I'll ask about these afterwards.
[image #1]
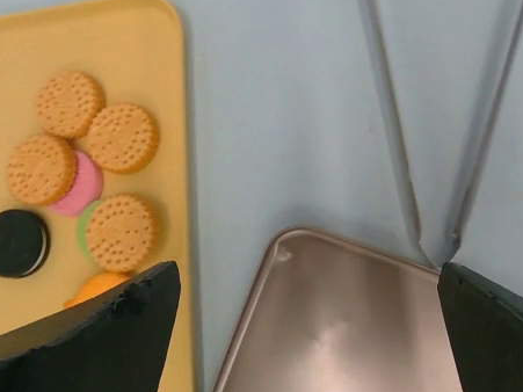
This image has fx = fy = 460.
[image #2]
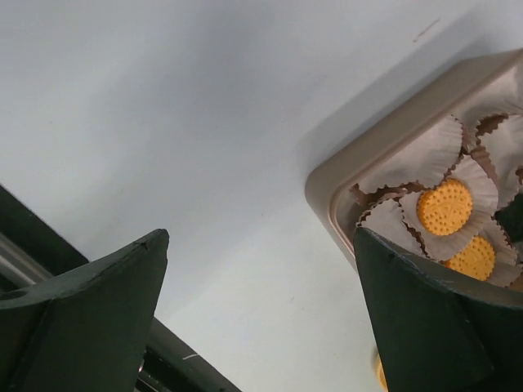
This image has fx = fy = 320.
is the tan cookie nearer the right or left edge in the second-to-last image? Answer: left
